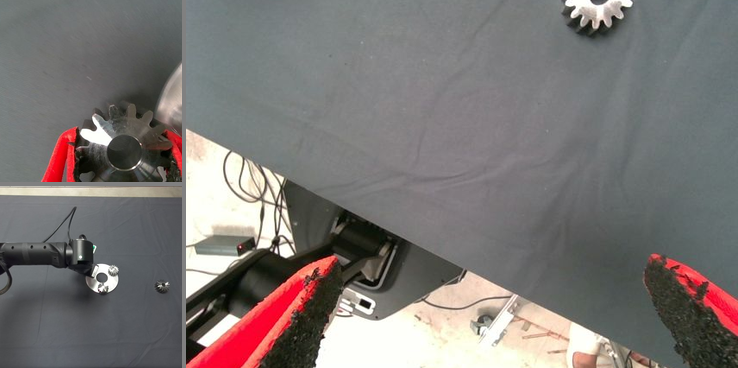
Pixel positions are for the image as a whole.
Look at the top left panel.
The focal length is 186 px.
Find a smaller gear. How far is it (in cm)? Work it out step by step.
Location: (124, 151)
Edge pixels: (78, 144), (162, 156)
Span in the image = √((162 − 78)² + (156 − 144)²) = 85 px
True span ≈ 3.7 cm
Depth = focal length × true span ÷ span in the image = 186 × 3.7 ÷ 85 = 8.1 cm
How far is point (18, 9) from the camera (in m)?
0.13
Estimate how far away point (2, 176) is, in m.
0.14
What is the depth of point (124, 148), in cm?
7.8
